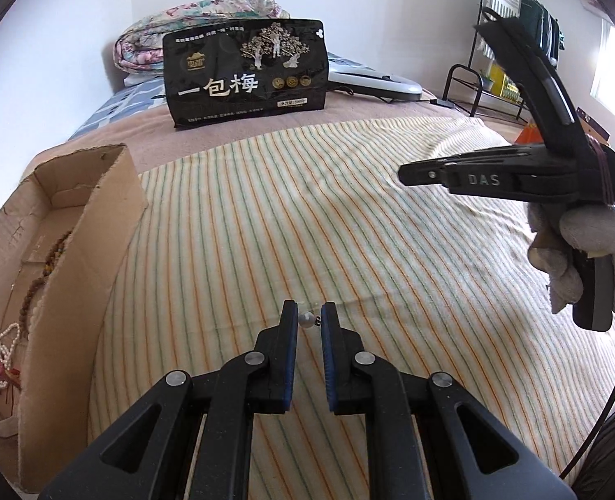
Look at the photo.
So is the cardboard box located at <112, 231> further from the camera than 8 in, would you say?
Nope
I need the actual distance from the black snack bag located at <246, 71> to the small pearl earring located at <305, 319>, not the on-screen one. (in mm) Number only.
335
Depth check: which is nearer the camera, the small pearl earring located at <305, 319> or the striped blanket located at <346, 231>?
small pearl earring
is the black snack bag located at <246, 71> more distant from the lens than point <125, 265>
Yep
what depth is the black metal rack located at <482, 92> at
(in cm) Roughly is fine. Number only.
126
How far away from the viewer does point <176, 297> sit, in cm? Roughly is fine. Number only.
15
